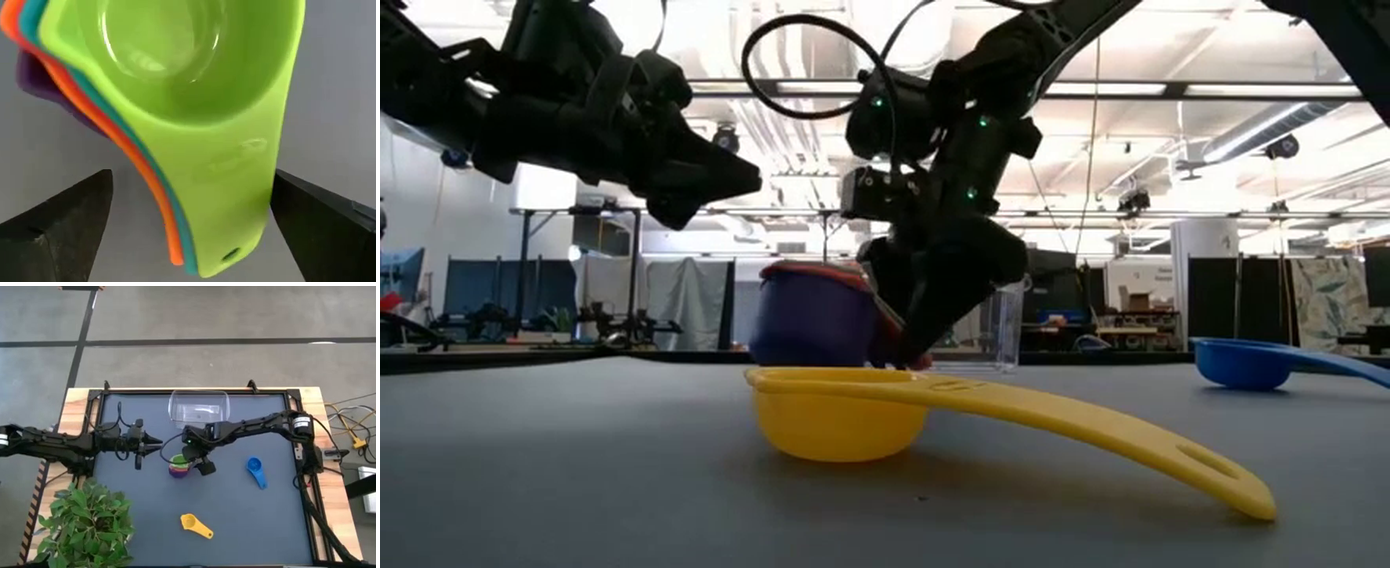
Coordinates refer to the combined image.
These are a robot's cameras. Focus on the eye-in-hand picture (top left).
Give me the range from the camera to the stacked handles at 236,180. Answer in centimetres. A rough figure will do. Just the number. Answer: 8
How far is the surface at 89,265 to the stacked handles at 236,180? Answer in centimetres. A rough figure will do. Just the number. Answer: 6
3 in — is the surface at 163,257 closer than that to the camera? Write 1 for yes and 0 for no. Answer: 0
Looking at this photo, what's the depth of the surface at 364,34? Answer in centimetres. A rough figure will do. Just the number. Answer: 16
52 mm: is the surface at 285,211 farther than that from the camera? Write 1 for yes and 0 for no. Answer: 1
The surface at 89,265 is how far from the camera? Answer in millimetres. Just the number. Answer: 81
